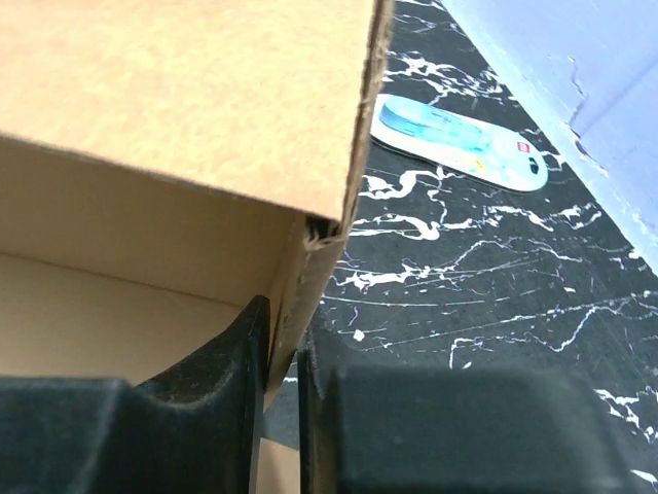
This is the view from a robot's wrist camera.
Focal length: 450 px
lateral gap from the jaws to the cardboard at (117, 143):
left by 20 mm
